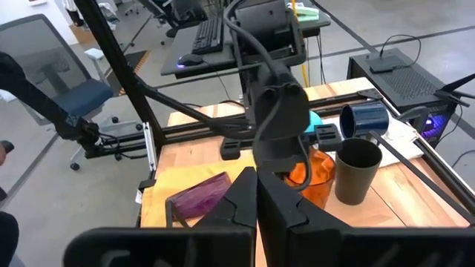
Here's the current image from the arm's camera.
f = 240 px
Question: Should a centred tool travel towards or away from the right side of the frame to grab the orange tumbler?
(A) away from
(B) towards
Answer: (B)

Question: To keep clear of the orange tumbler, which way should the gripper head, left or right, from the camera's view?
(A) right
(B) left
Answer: (B)

